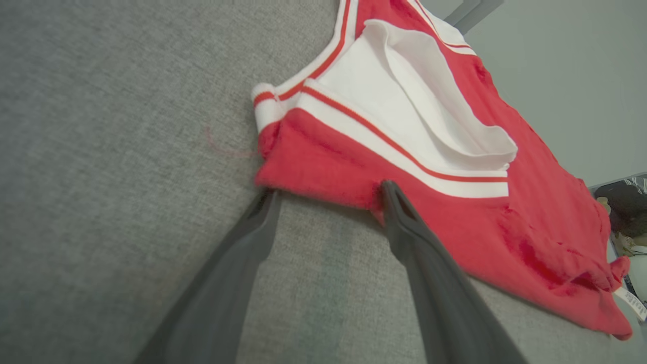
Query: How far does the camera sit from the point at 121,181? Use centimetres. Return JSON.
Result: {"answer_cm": 7.4}
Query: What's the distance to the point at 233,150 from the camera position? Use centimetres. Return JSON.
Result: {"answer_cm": 9.5}
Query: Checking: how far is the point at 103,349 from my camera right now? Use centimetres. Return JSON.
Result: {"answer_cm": 6.2}
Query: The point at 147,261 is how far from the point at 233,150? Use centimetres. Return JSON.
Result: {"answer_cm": 4.6}
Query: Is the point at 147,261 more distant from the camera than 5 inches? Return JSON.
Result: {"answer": false}
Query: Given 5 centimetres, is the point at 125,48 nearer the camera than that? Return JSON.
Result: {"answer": false}
